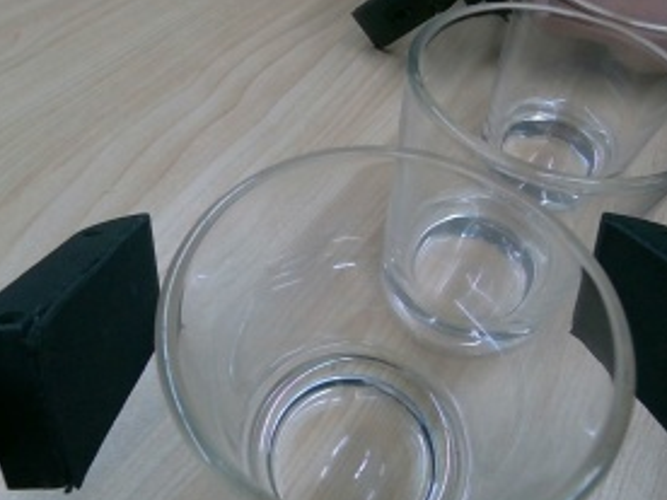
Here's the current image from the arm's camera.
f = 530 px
* **measured depth of pixel (624, 37):** 15.0 cm
* **pixel (315, 402) distance from lens:** 16.0 cm
* **depth to pixel (472, 373):** 15.7 cm
* **sensor-to-pixel (288, 423) distance:** 15.6 cm
* **pixel (315, 402) ↔ pixel (624, 37) distance:** 14.1 cm
* **depth reading for pixel (414, 305):** 16.4 cm
* **pixel (416, 353) z-depth:** 16.8 cm
